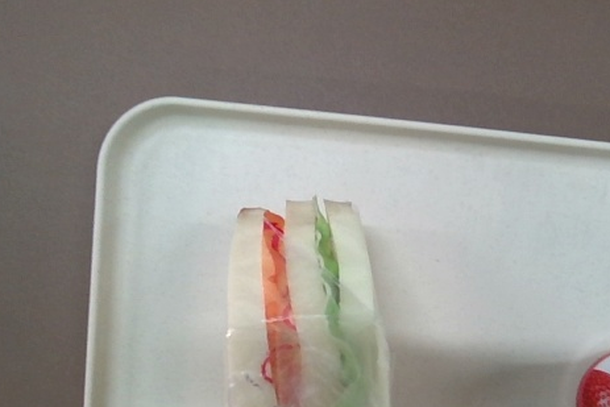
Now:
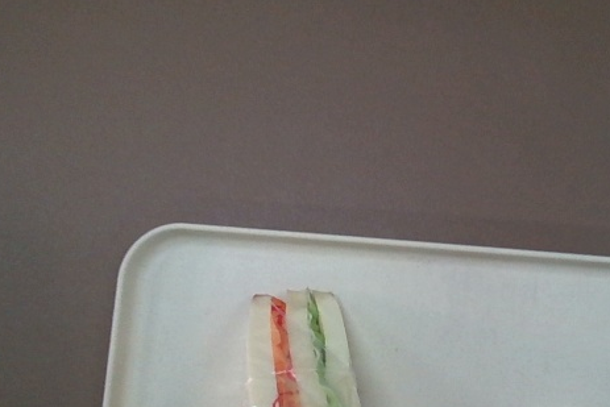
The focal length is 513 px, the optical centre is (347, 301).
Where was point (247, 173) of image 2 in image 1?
[255, 33]
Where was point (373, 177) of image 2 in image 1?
[415, 43]
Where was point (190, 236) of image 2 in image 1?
[185, 115]
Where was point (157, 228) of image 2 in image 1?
[143, 103]
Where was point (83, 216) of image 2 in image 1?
[47, 87]
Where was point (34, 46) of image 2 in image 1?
out of view
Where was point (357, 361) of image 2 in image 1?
[391, 273]
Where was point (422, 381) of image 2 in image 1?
[466, 297]
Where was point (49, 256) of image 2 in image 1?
[7, 138]
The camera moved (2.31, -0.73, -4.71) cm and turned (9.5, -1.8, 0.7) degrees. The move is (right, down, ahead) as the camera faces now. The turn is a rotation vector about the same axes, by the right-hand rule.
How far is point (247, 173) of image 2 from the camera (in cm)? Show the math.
Same point in image 1: (255, 33)
Lens distortion: small
Without the rotation = (255, 33) rotated by (-9.5, 1.8, -0.7) degrees = (275, 135)
Shift in y = 135 − 173 = -38 px
Pixels from centre = 135 − 301 = -166 px
Depth = (focal length × move down − pixels from centre × move ahead) ÷ shift = (513 × (-0.73) − (-166) × (-4.71)) ÷ (-38) = (-374.49 − 781.86) ÷ (-38) = -1156.35 ÷ (-38) = 30.4 cm
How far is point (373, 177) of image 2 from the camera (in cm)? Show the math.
Same point in image 1: (415, 43)
Lens distortion: small
Without the rotation = (415, 43) rotated by (-9.5, 1.8, -0.7) degrees = (424, 141)
Shift in x = 424 − 373 = 51 px
Pixels from centre = 424 − 347 = 77 px
Depth = (focal length × move right − pixels from centre × move ahead) ÷ shift = (513 × 2.31 − 77 × (-4.71)) ÷ 51 = (1185.03 − (-362.67)) ÷ 51 = 1547.7 ÷ 51 = 30.3 cm
